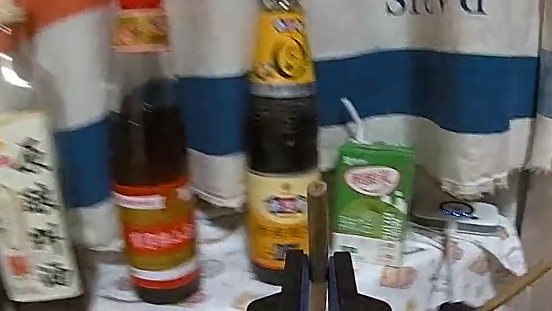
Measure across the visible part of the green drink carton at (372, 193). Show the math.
Physical size: about 11.2 cm
Edge pixels: (366, 261), (378, 142)
Size in pixels = sqrt((378 - 366)^2 + (261 - 142)^2) = 120 px
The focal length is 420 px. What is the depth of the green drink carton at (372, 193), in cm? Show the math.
Depth = focal length * physical size / size in pixels = 420 * 11.2 / 120 = 39.2 cm
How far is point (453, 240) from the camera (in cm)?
41.5
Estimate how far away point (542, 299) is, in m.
0.42
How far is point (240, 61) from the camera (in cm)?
31.2
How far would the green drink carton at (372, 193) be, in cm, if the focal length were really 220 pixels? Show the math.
Depth = focal length * physical size / size in pixels = 220 * 11.2 / 120 = 20.5 cm
